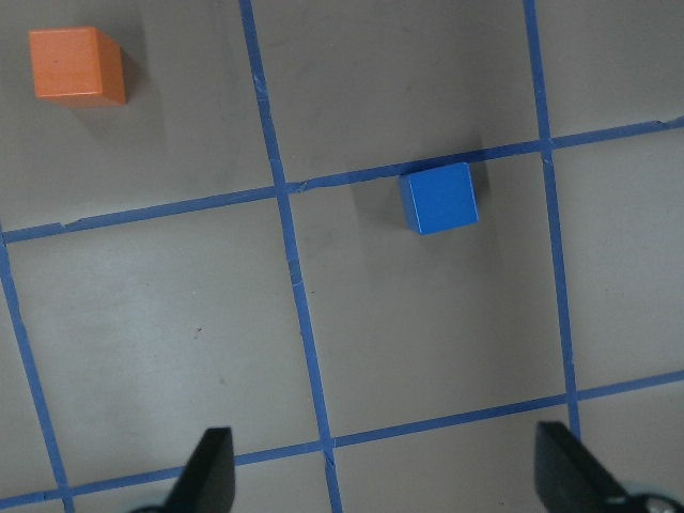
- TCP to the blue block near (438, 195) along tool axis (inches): 9.6
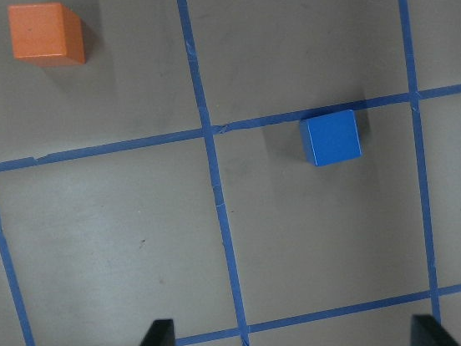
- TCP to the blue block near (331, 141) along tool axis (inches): 9.6
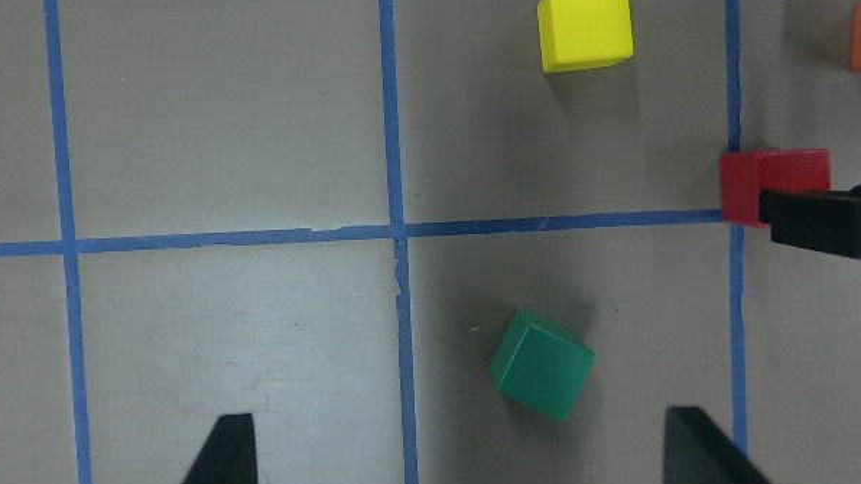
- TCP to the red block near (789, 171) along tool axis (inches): 10.9
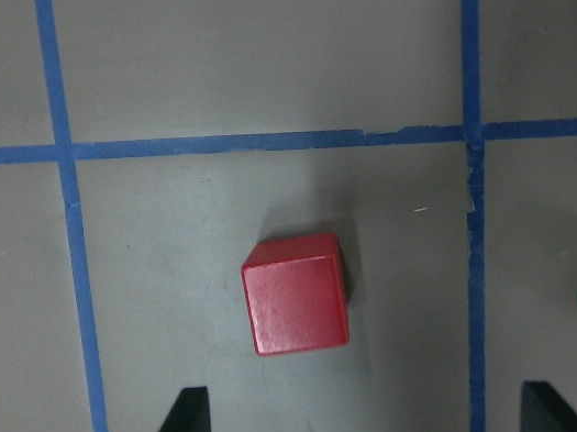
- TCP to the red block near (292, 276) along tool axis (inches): 3.8
